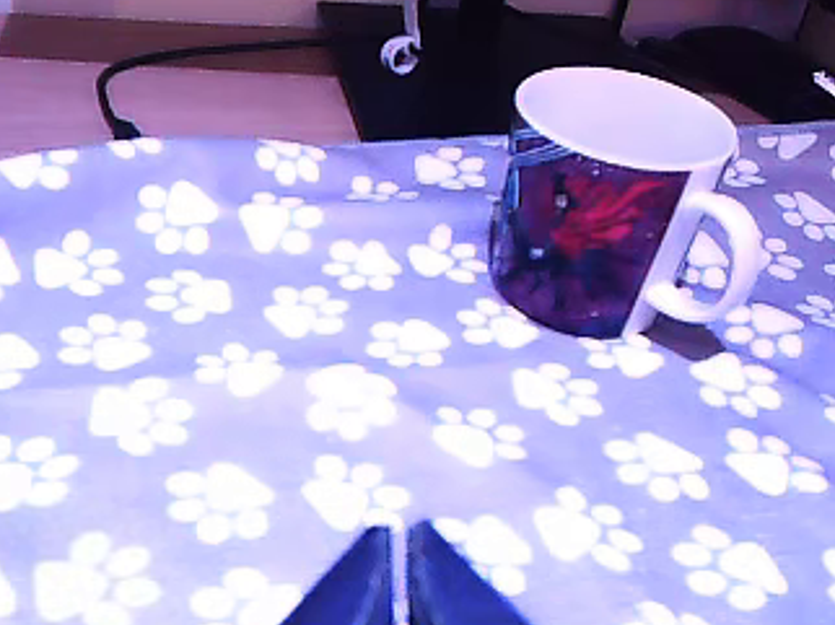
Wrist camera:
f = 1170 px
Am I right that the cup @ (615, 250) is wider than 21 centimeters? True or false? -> False
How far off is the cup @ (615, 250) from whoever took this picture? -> 41.6 centimeters
